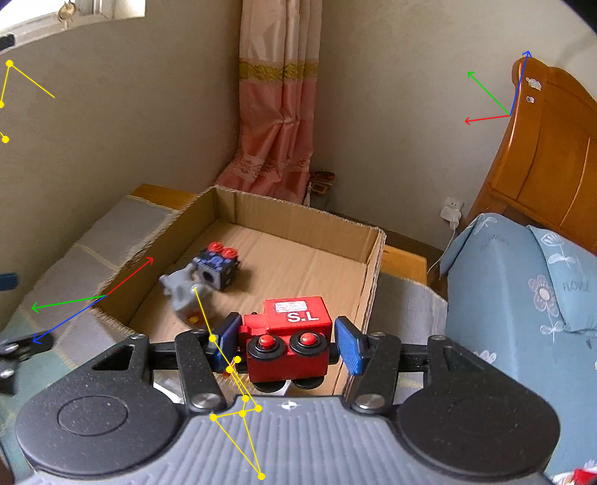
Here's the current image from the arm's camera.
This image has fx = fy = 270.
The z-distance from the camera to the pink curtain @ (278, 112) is 0.748 meters.
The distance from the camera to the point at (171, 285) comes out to 0.281 meters.
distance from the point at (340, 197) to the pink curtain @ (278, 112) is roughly 0.534 meters
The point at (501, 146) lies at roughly 0.702 meters from the camera.
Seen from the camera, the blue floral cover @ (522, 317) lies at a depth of 0.470 meters.
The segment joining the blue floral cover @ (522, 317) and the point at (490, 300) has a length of 0.116 meters.
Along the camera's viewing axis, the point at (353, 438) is 0.045 meters out.
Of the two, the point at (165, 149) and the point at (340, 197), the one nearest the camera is the point at (165, 149).
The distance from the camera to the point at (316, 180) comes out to 1.120 meters.
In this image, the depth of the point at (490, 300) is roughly 0.579 meters.
